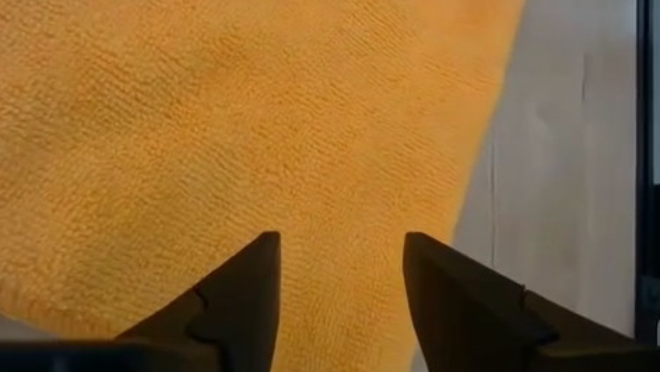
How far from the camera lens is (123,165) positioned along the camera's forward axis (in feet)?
0.383

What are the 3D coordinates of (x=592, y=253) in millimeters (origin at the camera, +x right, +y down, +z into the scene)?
(137, 35, 243)

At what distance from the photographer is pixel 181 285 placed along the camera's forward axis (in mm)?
122

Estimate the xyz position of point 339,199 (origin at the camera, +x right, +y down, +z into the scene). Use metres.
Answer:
(0.003, 0.004, 0.155)

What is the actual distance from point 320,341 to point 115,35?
109mm

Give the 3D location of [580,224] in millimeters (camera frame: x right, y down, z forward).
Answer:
(129, 20, 239)

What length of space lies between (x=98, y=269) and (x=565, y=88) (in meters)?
0.235

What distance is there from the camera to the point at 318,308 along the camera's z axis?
0.478 ft

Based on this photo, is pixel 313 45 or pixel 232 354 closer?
pixel 232 354

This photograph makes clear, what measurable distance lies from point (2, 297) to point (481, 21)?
201 millimetres

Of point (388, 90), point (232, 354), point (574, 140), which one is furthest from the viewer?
point (574, 140)

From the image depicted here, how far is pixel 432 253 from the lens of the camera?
0.091m

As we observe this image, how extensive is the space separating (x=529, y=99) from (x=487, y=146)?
4.2 centimetres

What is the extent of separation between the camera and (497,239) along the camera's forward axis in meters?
0.201

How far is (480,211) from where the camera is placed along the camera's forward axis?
19.6 cm

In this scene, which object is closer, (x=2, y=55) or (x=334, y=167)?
(x=2, y=55)

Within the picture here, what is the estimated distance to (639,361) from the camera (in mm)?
43

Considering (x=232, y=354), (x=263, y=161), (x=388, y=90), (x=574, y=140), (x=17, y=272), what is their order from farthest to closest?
1. (x=574, y=140)
2. (x=388, y=90)
3. (x=263, y=161)
4. (x=17, y=272)
5. (x=232, y=354)

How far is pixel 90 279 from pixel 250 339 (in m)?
0.059

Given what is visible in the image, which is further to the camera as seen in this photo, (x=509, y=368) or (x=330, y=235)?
(x=330, y=235)

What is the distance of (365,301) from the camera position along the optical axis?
15.5cm

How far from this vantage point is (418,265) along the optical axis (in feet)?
0.307

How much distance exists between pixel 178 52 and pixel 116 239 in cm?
5.5
